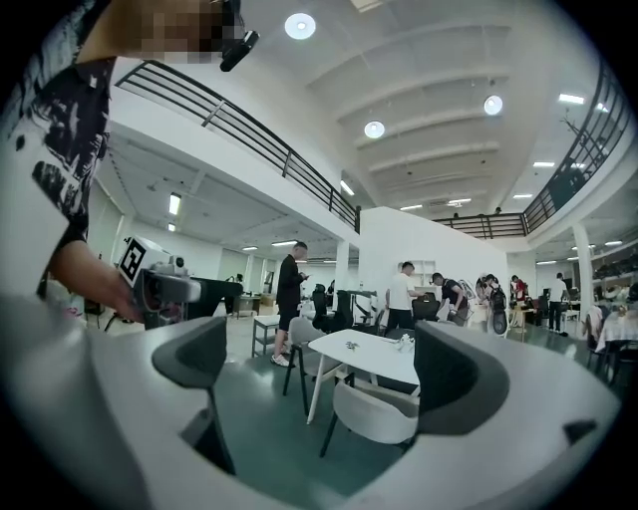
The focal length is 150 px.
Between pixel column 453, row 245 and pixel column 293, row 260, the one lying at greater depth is pixel column 453, row 245.
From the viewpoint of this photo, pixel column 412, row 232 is three hundred seventy-one centimetres away.
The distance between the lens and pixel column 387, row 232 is four hundred ten centimetres.
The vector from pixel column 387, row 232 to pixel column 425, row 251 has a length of one hundred seventeen centimetres.
